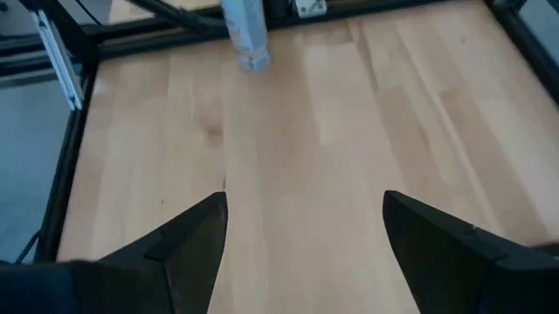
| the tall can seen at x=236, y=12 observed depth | 38 centimeters |
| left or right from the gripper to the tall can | left |
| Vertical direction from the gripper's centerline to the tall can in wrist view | up |
